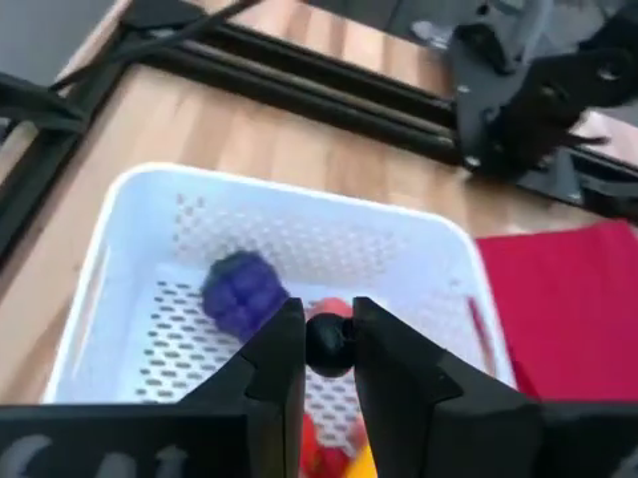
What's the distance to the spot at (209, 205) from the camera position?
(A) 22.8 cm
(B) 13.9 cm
A
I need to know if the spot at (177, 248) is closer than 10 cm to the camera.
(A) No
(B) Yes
A
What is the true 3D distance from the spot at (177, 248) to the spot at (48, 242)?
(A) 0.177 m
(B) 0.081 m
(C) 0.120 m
B
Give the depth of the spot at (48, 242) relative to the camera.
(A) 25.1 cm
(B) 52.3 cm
A
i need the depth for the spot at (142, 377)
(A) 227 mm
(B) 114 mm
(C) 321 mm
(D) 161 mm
A
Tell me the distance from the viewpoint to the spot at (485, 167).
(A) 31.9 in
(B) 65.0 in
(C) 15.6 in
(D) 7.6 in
C
